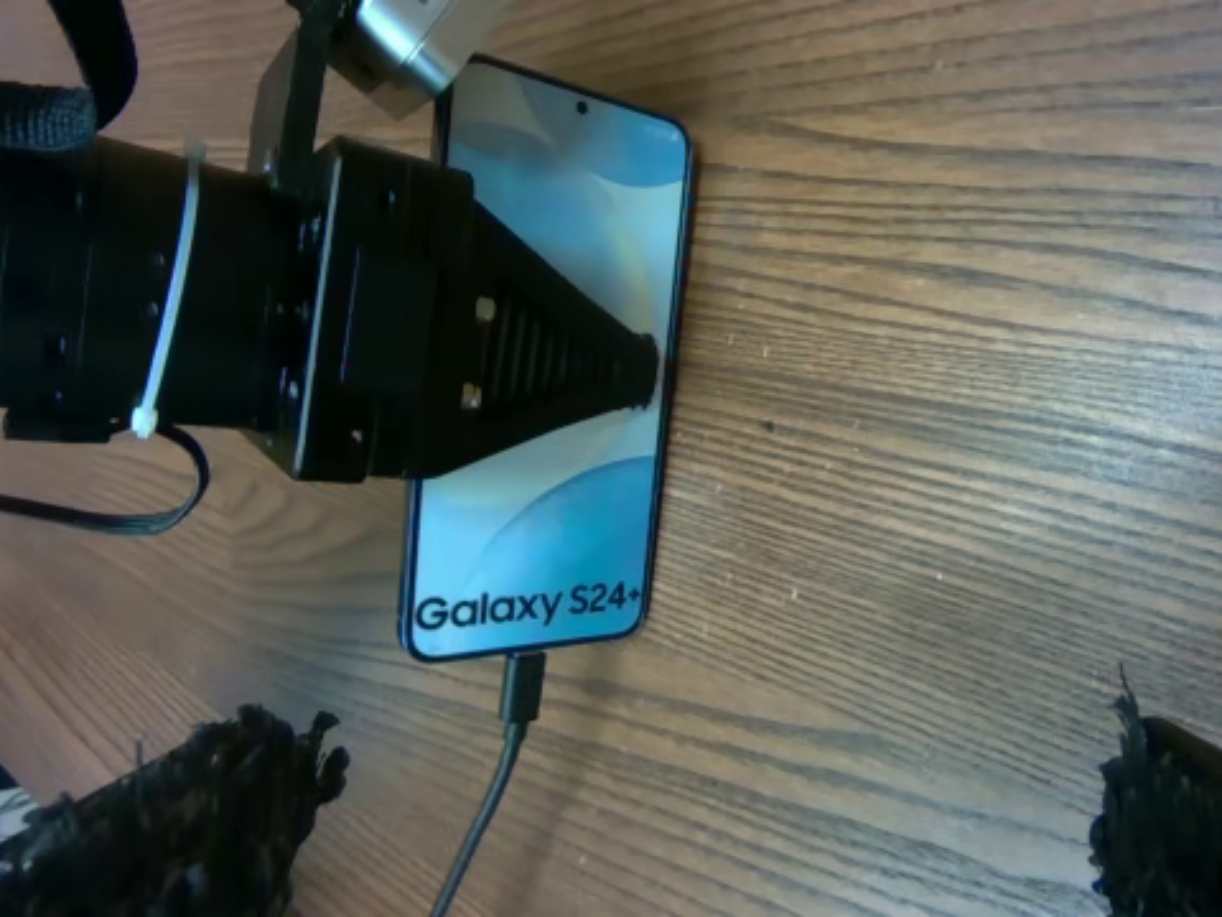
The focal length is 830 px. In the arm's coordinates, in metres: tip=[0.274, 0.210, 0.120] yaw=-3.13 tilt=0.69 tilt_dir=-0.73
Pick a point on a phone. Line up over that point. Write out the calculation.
Phone: at (530, 543)
Going straight down, the gripper lands at: (995, 601)
Error right in the image ≈ -0.119 m
Error up in the image ≈ 0.012 m
Image right, in the arm's axes = (cos(yaw), sin(yaw)) = (cos(-3.13), sin(-3.13)) = (-1.000, -0.012)
Image up, in the arm's axes = (-sin(yaw), cos(yaw)) = (0.012, -1.000)
Move = error right × image right + error up × image up = -0.119 × (-1.000, -0.012) + 0.012 × (0.012, -1.000) = (0.119, -0.011) m
Target = tip + move = (0.274, 0.210) + (0.119, -0.011) = (0.393, 0.199) m
Length of the move = √(0.119² + (-0.011)²) = 0.120 m
Already lined up (within 0.02 m)? 0.120 ≥ 0.02, so no
